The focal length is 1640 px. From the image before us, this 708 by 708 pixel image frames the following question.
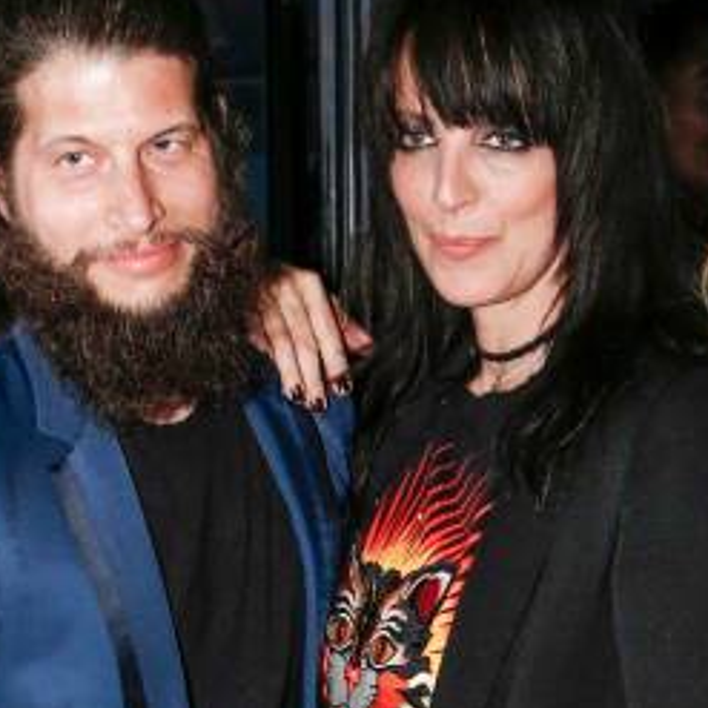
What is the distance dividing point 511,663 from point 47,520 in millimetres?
404

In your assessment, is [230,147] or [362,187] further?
[362,187]

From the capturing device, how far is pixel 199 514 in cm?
151

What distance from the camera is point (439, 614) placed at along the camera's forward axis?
4.70 feet

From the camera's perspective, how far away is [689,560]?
1326 millimetres

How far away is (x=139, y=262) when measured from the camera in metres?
1.49

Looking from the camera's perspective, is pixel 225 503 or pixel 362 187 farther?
pixel 362 187

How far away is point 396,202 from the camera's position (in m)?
1.69

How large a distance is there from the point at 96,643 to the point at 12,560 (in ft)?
0.32

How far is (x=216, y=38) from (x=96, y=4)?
0.15 m

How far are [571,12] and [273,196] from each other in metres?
1.29

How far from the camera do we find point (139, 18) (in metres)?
1.51

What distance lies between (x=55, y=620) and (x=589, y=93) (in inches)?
26.5

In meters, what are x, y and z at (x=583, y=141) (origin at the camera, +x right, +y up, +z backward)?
(0.21, 0.19, -1.52)

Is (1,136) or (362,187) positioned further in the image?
(362,187)

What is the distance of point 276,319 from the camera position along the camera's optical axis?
1.70 metres

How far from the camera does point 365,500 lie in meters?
1.62

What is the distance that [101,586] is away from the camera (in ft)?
4.48

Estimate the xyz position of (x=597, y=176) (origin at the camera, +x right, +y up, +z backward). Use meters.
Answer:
(0.23, 0.16, -1.52)

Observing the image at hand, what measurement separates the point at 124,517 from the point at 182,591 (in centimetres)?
12

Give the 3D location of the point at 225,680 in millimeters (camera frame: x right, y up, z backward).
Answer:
(-118, -297, -1479)
